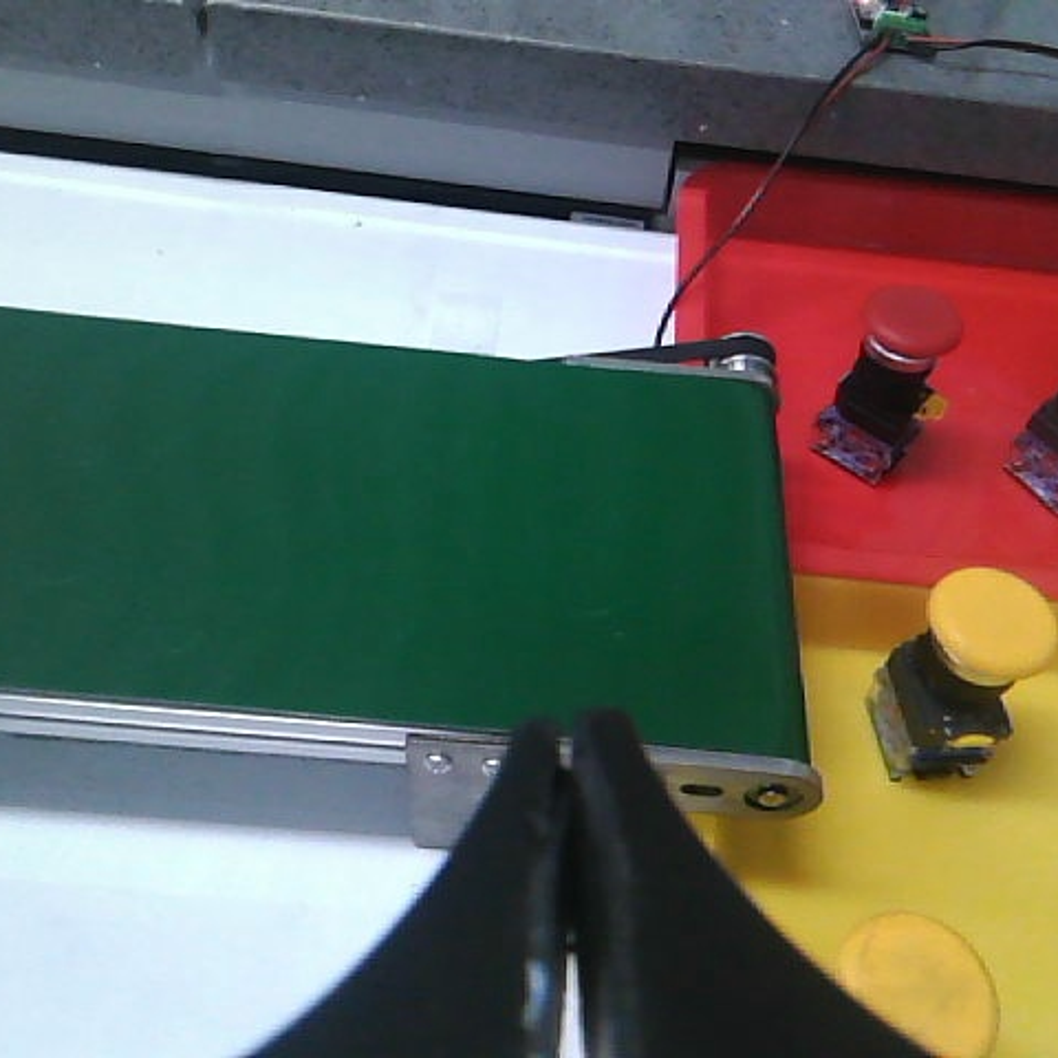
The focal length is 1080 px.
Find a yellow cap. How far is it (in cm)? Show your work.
Location: (992, 622)
Endpoints: (970, 567), (1015, 680)
Apparent size = √((1015 − 970)² + (680 − 567)²) = 122 px
True size ≈ 3.6 cm
Distance from the camera = focal length × true size / apparent size = 1080 × 3.6 / 122 = 31.9 cm
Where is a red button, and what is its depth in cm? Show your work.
Location: (913, 320)
Endpoints: (867, 322), (962, 322)
Apparent size = 962 − 867 = 95 px
True size ≈ 3.5 cm
Distance from the camera = focal length × true size / apparent size = 1080 × 3.5 / 95 = 39.8 cm
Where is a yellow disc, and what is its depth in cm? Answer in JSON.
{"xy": [909, 968], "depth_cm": 25.4}
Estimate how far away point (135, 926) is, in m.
0.319
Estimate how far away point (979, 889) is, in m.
0.344
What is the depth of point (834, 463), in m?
0.458
